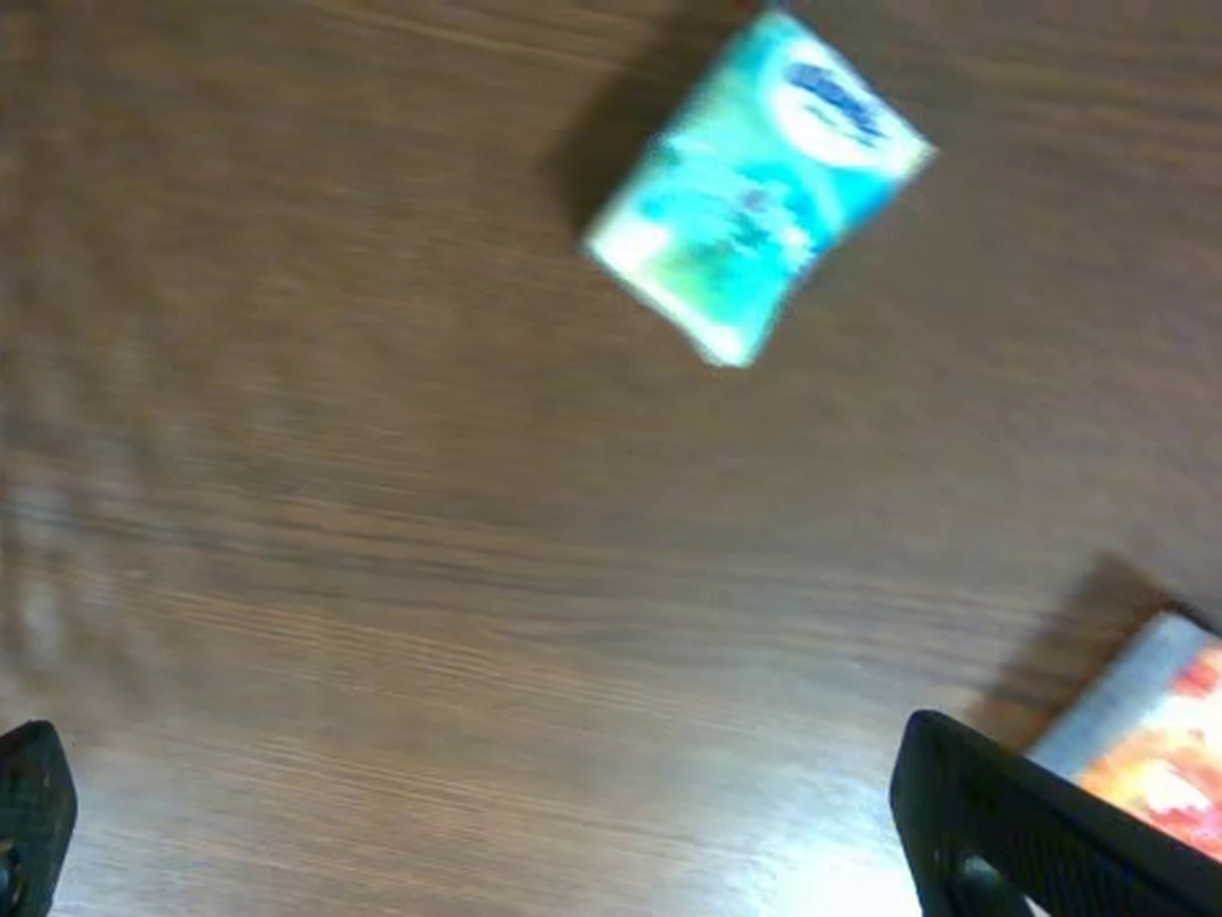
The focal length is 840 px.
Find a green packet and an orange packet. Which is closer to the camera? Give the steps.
Green packet: pixel (759, 187), depth ≈ 21.0 cm
Orange packet: pixel (1187, 755), depth ≈ 23.5 cm
Comparison: 21.0 < 23.5
Closer: green packet
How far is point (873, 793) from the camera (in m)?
0.27
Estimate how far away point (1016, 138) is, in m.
0.23
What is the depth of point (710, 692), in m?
0.27
